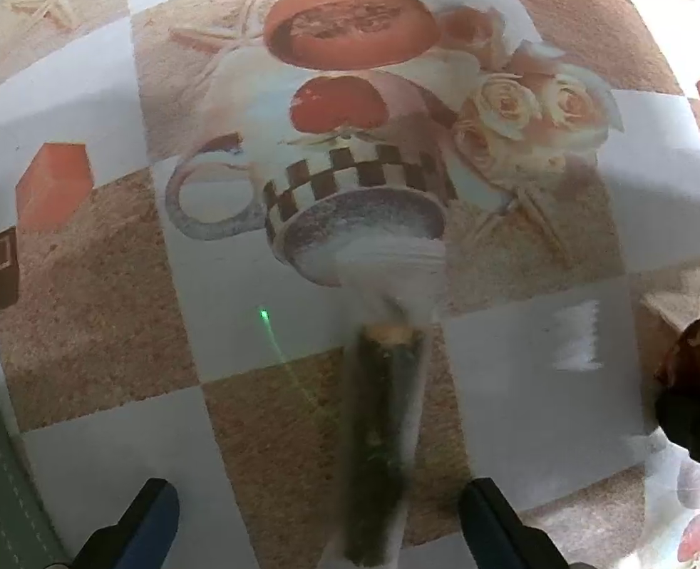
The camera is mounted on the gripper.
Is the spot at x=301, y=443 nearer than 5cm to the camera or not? No.
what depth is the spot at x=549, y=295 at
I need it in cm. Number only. 12.7
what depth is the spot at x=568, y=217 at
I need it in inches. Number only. 5.2
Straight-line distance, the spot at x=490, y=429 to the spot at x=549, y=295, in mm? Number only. 45
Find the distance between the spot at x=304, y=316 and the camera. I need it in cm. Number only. 12.3
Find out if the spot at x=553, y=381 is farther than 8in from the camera No.
